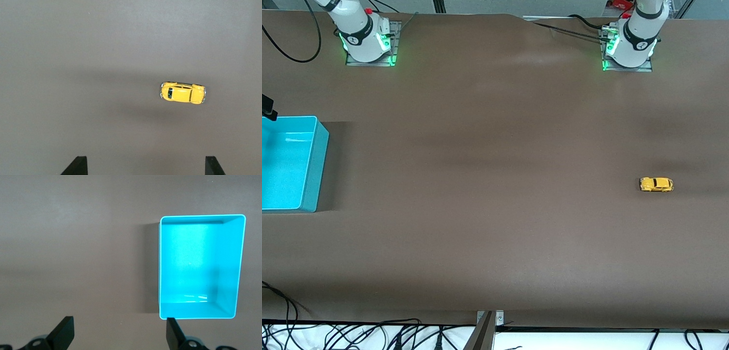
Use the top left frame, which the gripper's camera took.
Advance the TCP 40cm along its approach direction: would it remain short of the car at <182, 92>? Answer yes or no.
no
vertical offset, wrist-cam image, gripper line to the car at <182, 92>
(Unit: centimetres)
up: 1.5cm
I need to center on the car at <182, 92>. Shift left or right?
right
